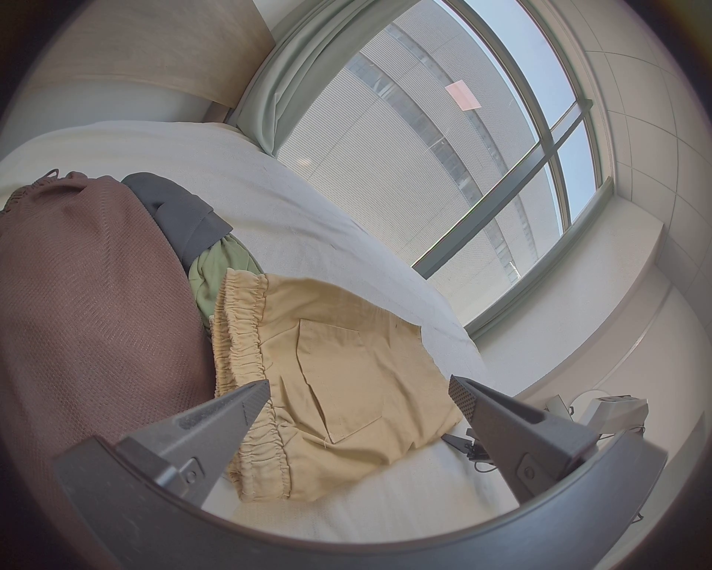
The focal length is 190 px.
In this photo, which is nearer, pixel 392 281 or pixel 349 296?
pixel 349 296

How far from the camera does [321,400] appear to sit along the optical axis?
149 mm

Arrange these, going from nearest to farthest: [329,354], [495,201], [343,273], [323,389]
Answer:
[323,389]
[329,354]
[343,273]
[495,201]

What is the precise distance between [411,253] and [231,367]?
144.8 cm

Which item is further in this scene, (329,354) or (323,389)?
(329,354)

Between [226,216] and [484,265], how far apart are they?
6.046ft

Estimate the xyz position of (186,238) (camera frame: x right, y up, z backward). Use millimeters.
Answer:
(-162, 45, -143)

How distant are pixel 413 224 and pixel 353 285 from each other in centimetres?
103.3

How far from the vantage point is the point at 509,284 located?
1707 mm

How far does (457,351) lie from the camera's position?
725 mm

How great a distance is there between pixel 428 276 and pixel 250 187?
4.451ft

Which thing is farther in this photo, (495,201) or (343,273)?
(495,201)

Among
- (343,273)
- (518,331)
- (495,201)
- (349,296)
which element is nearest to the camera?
(349,296)

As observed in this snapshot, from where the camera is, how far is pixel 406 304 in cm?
63.8

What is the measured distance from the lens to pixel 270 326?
0.148 m

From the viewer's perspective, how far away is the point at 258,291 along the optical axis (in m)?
0.133

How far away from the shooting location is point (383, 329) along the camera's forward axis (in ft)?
1.118

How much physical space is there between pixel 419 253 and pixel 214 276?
1451 millimetres

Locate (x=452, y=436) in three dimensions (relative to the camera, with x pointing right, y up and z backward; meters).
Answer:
(0.169, -0.265, -0.258)

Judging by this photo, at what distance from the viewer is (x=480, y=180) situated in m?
1.132

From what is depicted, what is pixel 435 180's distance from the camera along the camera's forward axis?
111.0cm

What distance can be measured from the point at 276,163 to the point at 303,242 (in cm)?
62.2

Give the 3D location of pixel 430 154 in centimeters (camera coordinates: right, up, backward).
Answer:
(46.5, 81.8, -100.6)
